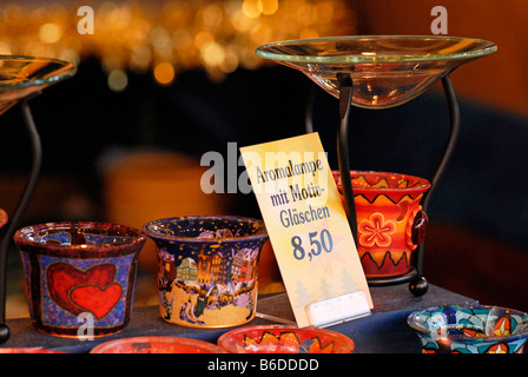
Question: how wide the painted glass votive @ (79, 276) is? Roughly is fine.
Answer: Around 7 cm across.

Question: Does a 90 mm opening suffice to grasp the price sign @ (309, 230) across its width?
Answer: yep

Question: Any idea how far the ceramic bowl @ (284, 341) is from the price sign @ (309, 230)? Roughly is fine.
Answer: Straight line: 7 cm.

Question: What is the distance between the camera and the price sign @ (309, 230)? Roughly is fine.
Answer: About 71 cm.

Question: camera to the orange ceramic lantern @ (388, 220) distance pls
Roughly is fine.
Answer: Close to 76 cm.

